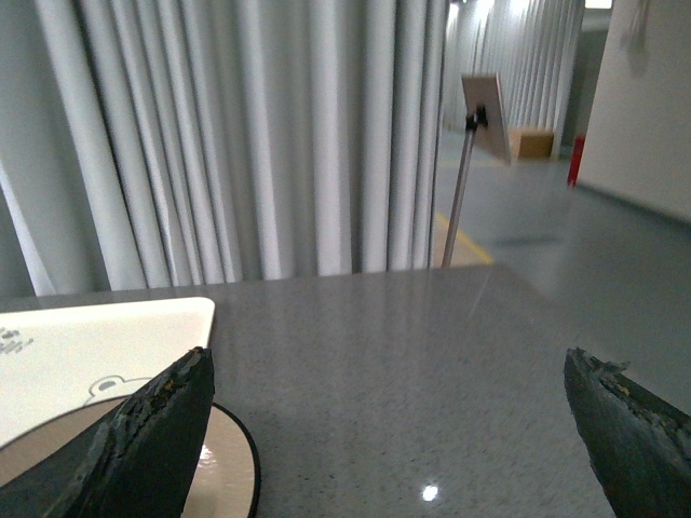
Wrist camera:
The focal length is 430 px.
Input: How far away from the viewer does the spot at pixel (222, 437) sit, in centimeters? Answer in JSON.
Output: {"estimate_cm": 34.8}
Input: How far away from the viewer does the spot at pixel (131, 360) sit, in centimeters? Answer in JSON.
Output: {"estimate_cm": 51.3}
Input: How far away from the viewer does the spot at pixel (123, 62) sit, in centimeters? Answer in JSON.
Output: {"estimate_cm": 56.6}
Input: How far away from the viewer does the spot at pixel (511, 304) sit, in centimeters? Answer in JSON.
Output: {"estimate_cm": 63.5}
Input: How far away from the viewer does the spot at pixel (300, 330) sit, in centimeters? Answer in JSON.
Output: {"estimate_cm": 57.6}
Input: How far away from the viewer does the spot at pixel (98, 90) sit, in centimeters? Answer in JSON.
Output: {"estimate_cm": 58.3}
